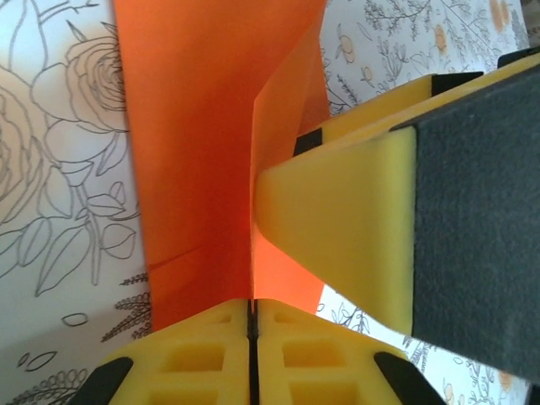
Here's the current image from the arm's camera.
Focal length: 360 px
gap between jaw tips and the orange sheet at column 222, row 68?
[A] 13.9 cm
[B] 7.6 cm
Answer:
B
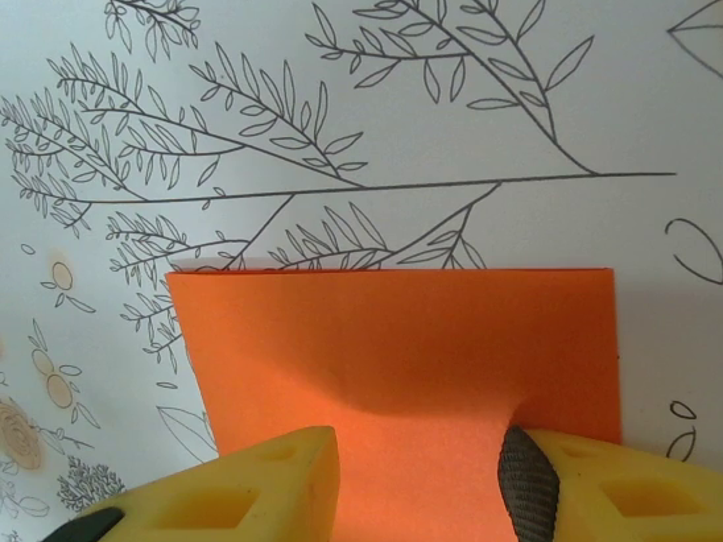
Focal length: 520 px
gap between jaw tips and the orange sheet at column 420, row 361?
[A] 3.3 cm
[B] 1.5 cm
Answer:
B
